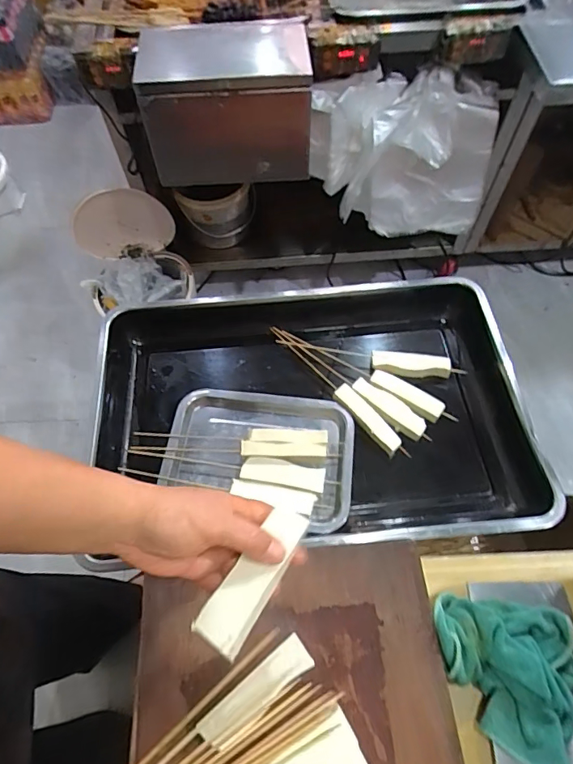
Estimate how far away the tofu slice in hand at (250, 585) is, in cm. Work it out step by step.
Edge pixels: (290, 512), (211, 647)
Actual size ~ 12.4 cm
Size in pixels = sqrt((290 - 211)**2 + (647 - 512)**2) = 156 px
Focal length ~ 460 px
Distance = focal length * actual size / size in pixels = 460 * 12.4 / 156 = 36.6 cm
